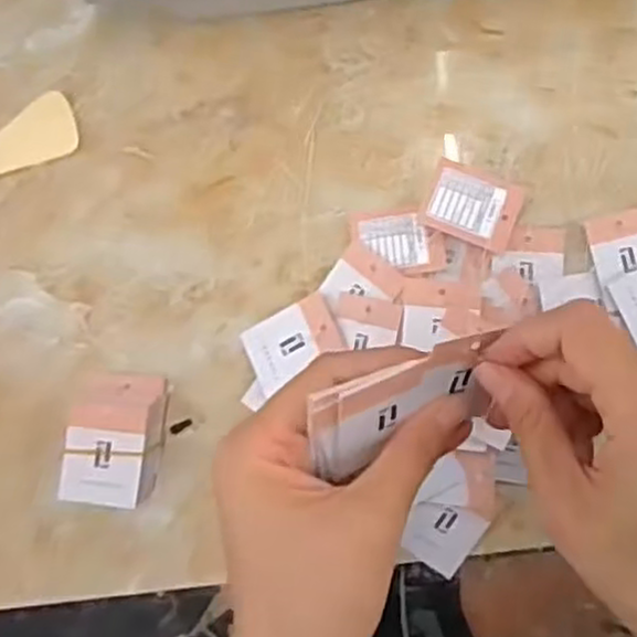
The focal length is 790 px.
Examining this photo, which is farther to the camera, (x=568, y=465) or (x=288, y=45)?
(x=288, y=45)

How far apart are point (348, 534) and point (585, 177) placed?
0.23 m

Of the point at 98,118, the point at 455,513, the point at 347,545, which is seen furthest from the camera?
the point at 98,118

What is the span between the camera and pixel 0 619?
0.48 meters

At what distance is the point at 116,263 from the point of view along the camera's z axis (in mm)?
454

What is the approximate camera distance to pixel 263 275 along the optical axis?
438 mm

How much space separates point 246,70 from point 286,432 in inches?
9.31

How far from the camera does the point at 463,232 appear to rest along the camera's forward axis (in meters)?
0.40

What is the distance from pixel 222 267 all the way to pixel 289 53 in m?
0.12

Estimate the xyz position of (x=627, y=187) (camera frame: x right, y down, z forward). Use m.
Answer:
(0.165, -0.070, 0.394)

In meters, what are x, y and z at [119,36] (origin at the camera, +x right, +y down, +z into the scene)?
(-0.109, -0.160, 0.454)

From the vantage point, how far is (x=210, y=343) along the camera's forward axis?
442mm

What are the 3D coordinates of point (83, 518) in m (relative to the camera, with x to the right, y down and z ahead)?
(-0.115, 0.099, 0.457)

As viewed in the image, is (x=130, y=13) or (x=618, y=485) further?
(x=130, y=13)

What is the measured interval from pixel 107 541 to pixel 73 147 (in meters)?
0.21

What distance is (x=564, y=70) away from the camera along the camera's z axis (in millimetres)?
403

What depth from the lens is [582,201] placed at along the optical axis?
397 mm

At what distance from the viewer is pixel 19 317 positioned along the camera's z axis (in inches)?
18.28

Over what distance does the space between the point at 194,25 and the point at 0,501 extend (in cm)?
27.2

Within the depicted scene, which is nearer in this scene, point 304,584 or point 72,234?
point 304,584

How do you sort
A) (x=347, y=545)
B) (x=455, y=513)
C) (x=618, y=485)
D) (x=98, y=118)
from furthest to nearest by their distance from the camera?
(x=98, y=118) → (x=455, y=513) → (x=347, y=545) → (x=618, y=485)

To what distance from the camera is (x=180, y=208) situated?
0.45 m

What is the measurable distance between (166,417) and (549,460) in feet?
0.78
